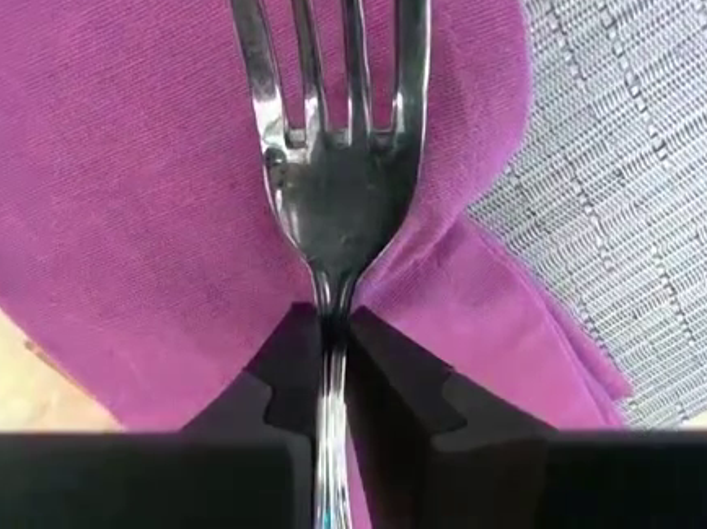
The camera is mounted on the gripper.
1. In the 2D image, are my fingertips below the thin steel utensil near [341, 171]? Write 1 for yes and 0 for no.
1
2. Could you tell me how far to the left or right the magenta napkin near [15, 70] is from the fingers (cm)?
left: 6.5 cm
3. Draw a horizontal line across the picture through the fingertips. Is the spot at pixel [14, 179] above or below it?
above
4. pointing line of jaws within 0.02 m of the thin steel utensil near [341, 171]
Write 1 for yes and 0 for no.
0
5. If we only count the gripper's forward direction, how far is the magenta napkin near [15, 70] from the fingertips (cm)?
1.4 cm
